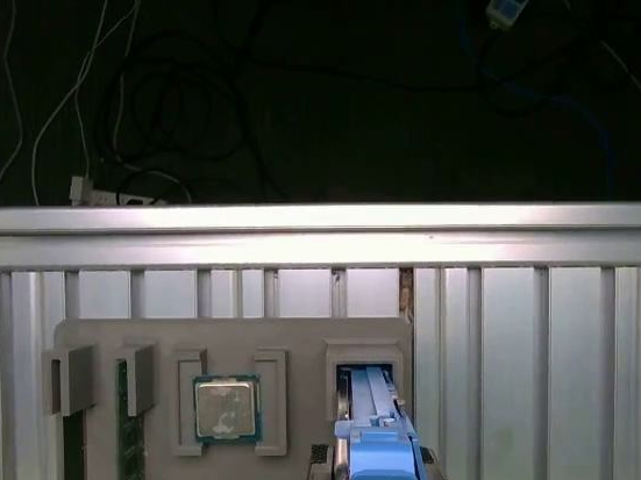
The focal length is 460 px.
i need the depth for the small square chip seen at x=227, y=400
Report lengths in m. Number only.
0.252

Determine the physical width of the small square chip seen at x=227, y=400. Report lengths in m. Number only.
0.035

